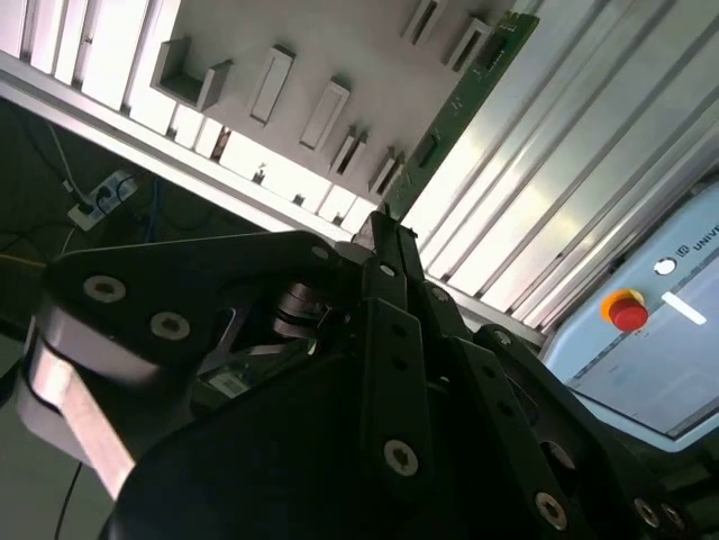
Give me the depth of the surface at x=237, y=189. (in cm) 39.7 cm, roughly.
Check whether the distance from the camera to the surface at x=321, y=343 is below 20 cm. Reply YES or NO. YES
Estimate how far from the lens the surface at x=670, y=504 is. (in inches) I'd estimate 3.4 in.
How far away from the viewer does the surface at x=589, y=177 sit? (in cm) I'd say 37.8 cm.
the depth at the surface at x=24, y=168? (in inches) Looks like 49.7 in.
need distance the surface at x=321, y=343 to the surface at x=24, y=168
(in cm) About 152.1 cm.
